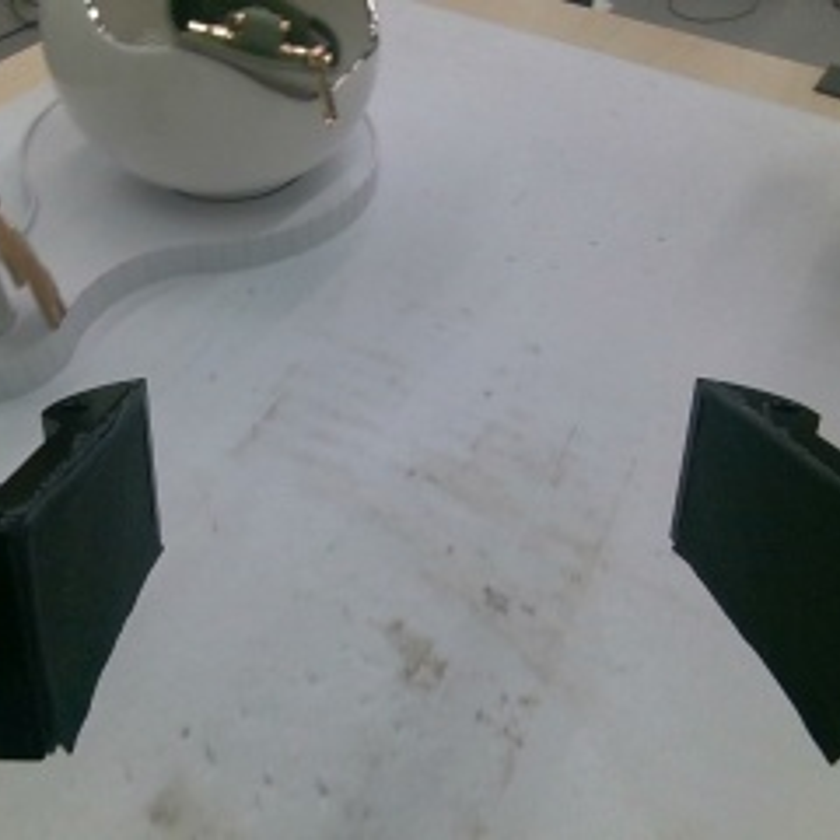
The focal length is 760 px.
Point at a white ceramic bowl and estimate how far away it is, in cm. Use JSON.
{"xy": [218, 134], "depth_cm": 27.8}
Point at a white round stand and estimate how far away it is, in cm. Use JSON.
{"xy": [162, 236], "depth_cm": 31.4}
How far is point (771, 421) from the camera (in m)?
0.090
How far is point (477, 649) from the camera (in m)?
0.218
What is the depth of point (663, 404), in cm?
28.5
